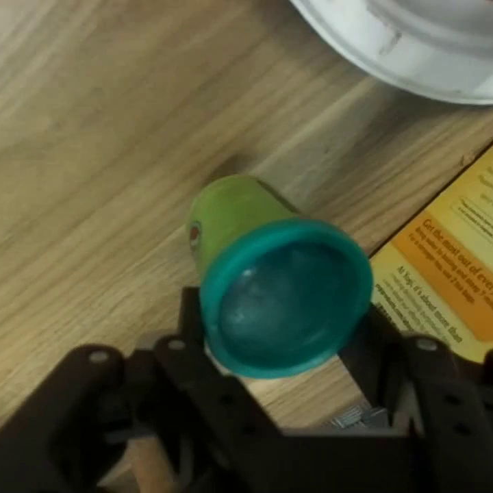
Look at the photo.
Query: Would the teal lid go between two walls 10cm apart?
[A] No
[B] Yes
Result: [B] Yes
Query: Could you check which is nearer to the camera, the teal lid or the yellow tea box?
[A] the yellow tea box
[B] the teal lid
Result: [B] the teal lid
Query: Find the real distance, not the image one, between the yellow tea box at [487, 254] and the teal lid at [288, 302].
[A] 14.6cm
[B] 6.0cm
[C] 9.3cm
[D] 3.8cm
Result: [C] 9.3cm
